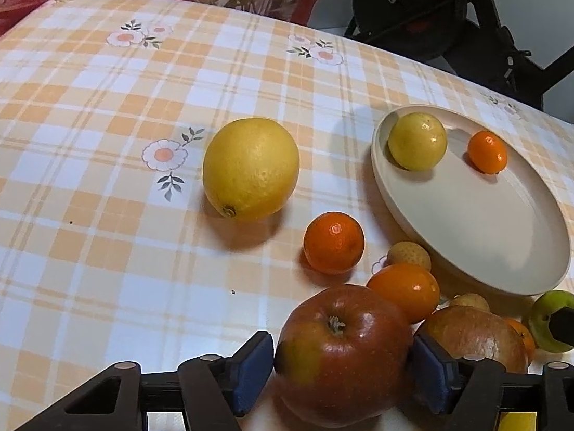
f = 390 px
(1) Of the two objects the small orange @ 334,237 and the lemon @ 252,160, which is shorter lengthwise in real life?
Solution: The small orange
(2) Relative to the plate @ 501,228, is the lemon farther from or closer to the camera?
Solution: Closer
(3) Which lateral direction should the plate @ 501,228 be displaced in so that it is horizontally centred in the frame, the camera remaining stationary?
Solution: Left
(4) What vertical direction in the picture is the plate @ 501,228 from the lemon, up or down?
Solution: Down
